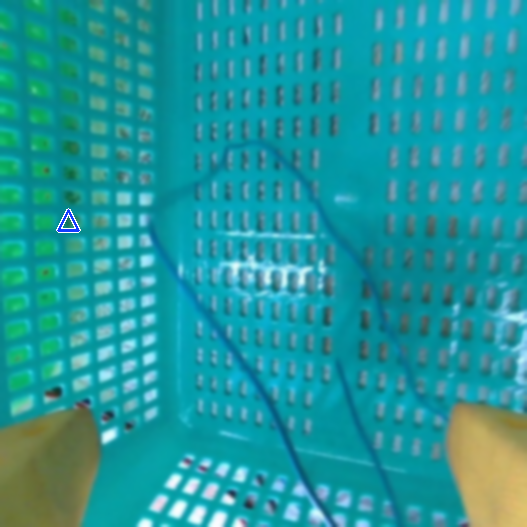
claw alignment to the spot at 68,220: 8.7 centimetres left; 1.0 centimetres up.
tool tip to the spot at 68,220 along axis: 10.8 centimetres.
